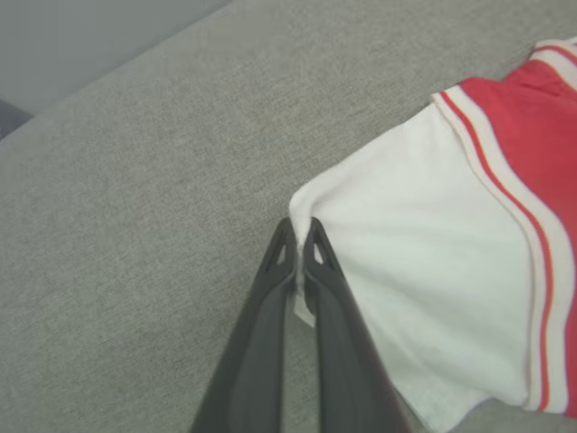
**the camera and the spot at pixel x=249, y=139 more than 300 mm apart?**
no

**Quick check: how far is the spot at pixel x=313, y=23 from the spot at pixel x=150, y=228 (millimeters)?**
163

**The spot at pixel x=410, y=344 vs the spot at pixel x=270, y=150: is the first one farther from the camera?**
no

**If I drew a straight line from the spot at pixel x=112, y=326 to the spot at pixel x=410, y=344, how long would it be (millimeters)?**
156

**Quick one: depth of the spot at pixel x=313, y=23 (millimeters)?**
182

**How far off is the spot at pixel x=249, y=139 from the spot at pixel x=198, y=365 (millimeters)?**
126

